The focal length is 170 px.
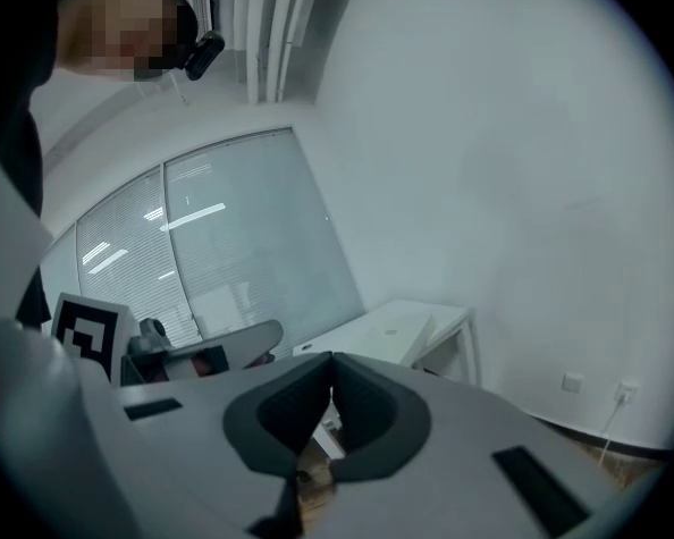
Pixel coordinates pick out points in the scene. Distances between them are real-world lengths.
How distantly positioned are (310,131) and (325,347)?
1643 mm

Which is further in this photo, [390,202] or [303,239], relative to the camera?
[303,239]

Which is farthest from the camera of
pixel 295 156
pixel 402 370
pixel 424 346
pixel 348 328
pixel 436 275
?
pixel 295 156

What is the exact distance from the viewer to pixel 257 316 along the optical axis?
100.3 centimetres

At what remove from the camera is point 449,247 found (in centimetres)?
70.4

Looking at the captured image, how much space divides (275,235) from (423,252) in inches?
35.94

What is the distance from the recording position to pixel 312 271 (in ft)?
3.728

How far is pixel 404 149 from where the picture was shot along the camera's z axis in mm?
697

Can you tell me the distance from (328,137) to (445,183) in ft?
3.544

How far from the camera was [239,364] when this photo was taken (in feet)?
0.472

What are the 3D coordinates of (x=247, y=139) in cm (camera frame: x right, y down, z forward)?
(-71.1, -104.3, 106.9)

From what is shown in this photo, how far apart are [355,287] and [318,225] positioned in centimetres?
52.0

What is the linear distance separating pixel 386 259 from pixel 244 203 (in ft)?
3.458

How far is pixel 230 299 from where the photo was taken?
0.964 m

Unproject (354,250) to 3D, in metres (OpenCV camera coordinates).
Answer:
(0.126, -0.138, 1.206)

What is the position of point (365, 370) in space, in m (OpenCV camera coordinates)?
(0.015, 0.053, 0.082)

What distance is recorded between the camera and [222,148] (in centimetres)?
100.6

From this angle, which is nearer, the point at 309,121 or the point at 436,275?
the point at 436,275

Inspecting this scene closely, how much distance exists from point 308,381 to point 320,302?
1.069m

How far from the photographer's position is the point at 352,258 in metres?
1.199

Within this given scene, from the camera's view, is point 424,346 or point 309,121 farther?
point 309,121

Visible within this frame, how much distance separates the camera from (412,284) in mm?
1014

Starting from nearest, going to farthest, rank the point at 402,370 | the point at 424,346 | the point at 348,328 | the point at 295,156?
the point at 402,370
the point at 424,346
the point at 348,328
the point at 295,156
